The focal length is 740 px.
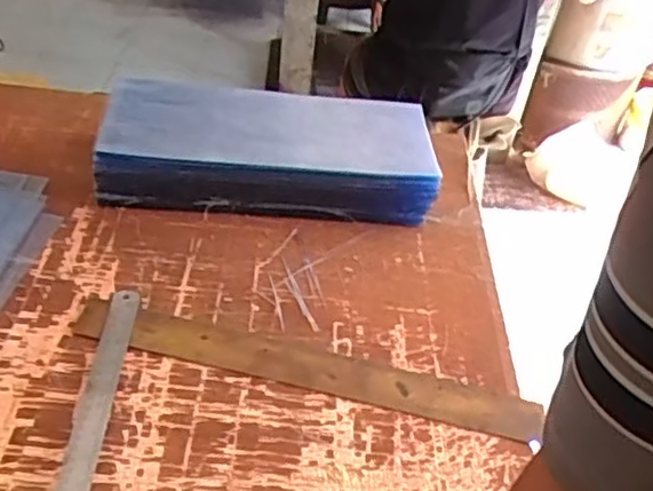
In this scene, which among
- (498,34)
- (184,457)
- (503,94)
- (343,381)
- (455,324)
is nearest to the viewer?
(184,457)

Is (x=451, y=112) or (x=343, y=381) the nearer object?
(x=343, y=381)

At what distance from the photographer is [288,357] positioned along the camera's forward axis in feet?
2.256

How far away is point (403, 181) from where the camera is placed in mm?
830

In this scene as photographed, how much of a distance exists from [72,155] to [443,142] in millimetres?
476

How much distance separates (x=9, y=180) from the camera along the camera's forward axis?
836 mm

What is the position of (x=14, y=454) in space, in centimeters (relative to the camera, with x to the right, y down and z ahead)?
(-24.8, 16.6, 57.7)

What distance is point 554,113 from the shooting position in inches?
100.46

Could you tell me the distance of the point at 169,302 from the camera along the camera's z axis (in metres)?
0.725

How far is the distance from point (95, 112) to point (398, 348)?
528 millimetres

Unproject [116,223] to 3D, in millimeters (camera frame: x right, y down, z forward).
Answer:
(-233, -24, 811)

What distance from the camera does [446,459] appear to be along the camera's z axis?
0.636 m

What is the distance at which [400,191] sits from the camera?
83.6 cm

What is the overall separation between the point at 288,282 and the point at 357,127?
21.8 centimetres

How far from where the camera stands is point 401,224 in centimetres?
86.1

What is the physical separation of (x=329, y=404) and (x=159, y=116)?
408 mm

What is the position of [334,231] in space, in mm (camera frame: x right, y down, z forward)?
(9, -15, 836)

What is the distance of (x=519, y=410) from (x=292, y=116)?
1.373 feet

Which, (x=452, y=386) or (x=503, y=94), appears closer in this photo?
(x=452, y=386)

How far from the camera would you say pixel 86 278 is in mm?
734

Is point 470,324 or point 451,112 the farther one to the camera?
point 451,112

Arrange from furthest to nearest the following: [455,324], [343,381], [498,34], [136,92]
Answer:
[498,34] → [136,92] → [455,324] → [343,381]

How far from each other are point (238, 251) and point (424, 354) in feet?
0.742
